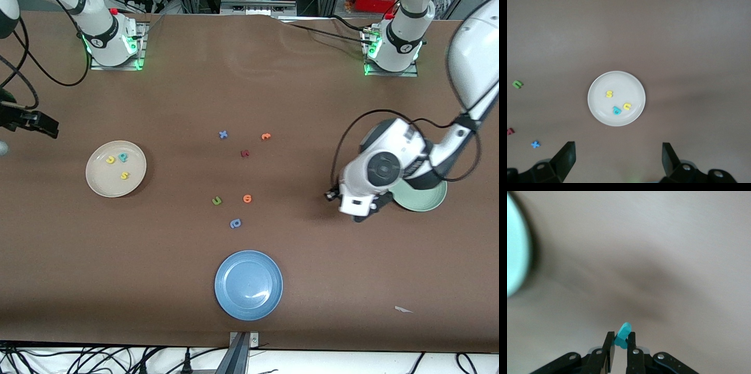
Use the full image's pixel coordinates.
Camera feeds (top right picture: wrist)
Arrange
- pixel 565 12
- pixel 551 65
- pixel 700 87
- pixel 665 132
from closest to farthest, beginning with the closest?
pixel 565 12
pixel 551 65
pixel 700 87
pixel 665 132

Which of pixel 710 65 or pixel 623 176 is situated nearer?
pixel 710 65

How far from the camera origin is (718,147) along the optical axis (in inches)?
23.53

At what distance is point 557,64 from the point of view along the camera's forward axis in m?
0.494

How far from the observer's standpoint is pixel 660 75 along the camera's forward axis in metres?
0.515

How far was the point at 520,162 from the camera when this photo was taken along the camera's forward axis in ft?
1.907

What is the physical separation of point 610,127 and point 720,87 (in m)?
0.431

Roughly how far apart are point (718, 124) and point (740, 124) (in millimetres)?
90

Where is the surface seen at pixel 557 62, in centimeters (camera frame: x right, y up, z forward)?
(-24.4, 10.1, 49.1)

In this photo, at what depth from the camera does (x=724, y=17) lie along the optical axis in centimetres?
47.5

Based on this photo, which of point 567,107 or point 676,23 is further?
point 567,107

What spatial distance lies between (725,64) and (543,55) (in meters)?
0.623

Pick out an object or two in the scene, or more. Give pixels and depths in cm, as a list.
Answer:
- beige plate [602,114]: 53.5 cm

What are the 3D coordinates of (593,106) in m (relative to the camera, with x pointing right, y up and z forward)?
(-0.129, -0.052, 0.520)

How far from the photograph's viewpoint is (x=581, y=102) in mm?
531

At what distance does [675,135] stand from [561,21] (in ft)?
1.865

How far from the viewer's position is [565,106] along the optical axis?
1.747ft

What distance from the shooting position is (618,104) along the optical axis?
53.2cm
